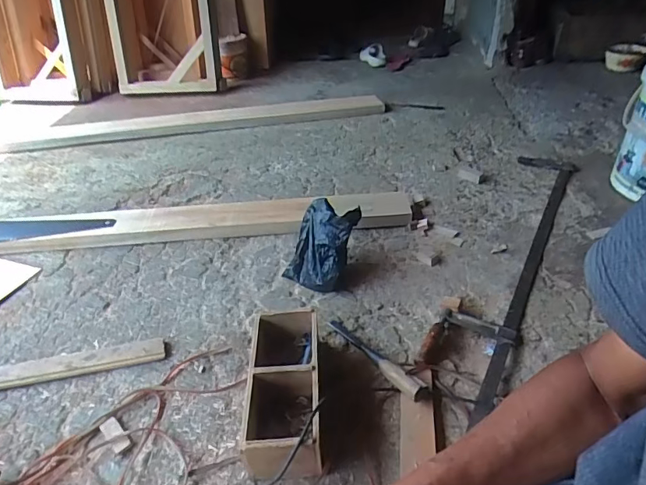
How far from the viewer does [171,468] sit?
806 mm

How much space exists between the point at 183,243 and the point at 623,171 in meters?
1.289

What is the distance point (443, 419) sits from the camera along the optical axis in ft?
2.815

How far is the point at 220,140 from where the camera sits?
5.907 ft

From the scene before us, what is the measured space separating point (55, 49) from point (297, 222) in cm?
171.0

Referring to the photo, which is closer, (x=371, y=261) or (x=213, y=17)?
(x=371, y=261)

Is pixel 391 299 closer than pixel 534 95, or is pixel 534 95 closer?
pixel 391 299

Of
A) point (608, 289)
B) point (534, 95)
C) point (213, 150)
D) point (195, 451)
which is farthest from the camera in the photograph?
point (534, 95)

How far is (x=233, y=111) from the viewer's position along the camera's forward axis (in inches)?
77.07

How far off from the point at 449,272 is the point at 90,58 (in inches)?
75.49

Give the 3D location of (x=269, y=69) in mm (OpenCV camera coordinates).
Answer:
(-263, -845, 2289)

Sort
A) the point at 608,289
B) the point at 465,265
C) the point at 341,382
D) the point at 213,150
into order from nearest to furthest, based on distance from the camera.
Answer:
the point at 608,289 < the point at 341,382 < the point at 465,265 < the point at 213,150

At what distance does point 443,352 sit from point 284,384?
0.343 m

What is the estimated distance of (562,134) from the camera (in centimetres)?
175.8

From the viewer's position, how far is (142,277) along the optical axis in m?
1.205

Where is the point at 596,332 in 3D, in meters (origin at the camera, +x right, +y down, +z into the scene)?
(0.580, 0.191, 0.993)

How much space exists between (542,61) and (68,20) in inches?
91.08

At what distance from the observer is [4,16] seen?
2169 mm

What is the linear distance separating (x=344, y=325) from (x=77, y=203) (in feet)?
3.269

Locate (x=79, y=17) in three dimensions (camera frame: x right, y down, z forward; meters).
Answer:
(-1.110, -1.023, 2.127)

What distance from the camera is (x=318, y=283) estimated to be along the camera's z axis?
1.117 metres

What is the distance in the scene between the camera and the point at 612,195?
4.534 ft
